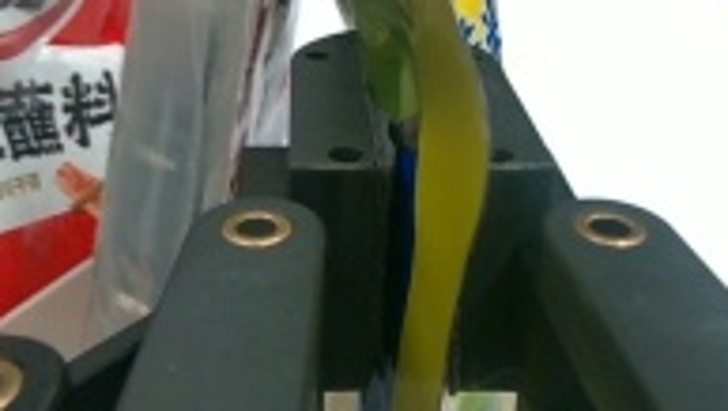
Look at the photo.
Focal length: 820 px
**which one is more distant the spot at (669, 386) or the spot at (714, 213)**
The farther one is the spot at (714, 213).

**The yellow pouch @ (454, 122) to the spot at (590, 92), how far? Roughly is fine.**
Somewhere around 43 cm.

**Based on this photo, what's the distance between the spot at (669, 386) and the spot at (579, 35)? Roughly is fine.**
53 cm

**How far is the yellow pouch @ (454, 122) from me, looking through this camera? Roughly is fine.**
The depth is 8 cm.

